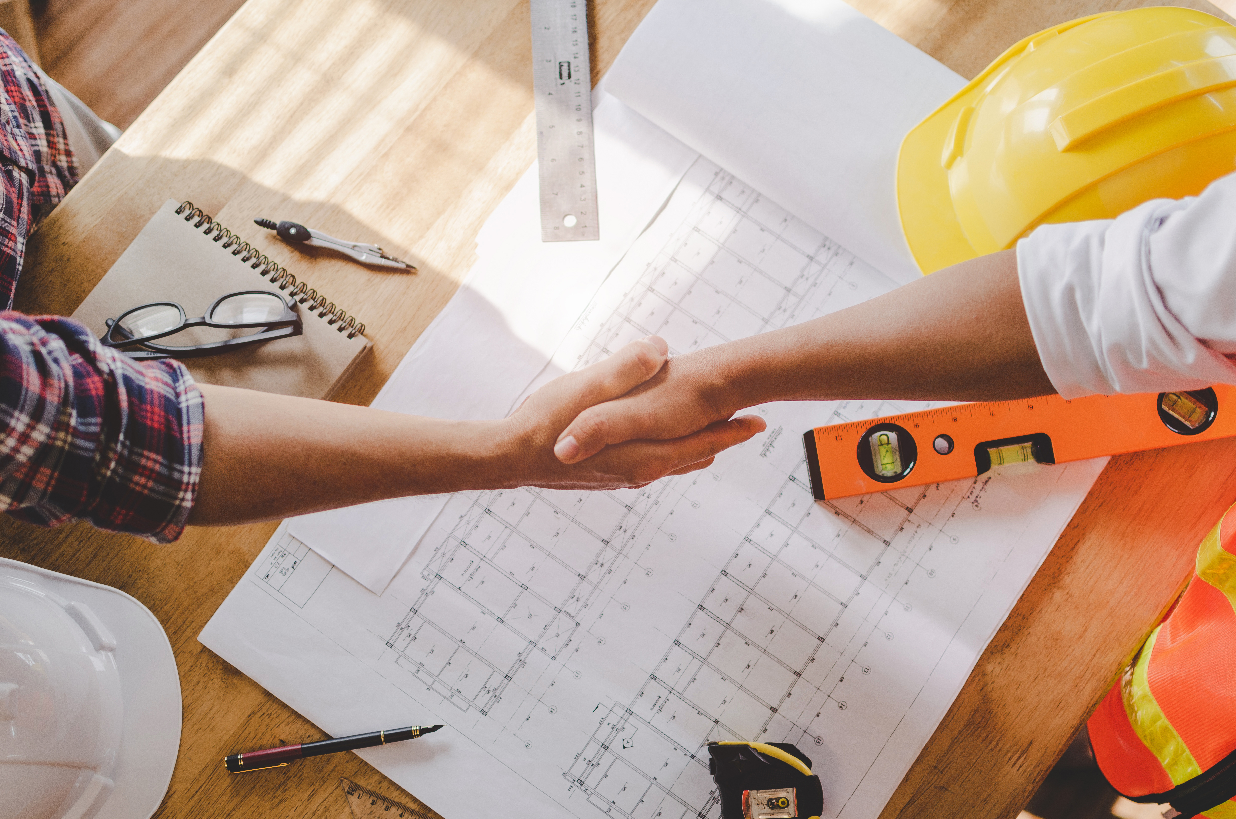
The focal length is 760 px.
i need the depth for the eyeglass lens at x=248, y=308
In mm, please.
507 mm
Is the fountain pen at x=320, y=747 less than 900 mm from the camera? True or false?
true
Estimate the camera's range to the eyeglasses at x=215, y=317. In mm, please.
503 mm
Find the depth of the spiral notebook at x=214, y=274. In mm, please.
513 mm
How far is point x=325, y=179 from me, looking through this camera, in mm?
539 mm
In this picture, how far from the camera is point x=918, y=10, in mm?
532 mm
Roughly how far is the eyeglasses at x=215, y=317 from the eyeglass lens at x=248, y=308 in the actual scene, in mm?
21 mm
Along the viewing direction, how far away is point x=458, y=326, in mm?
525 mm
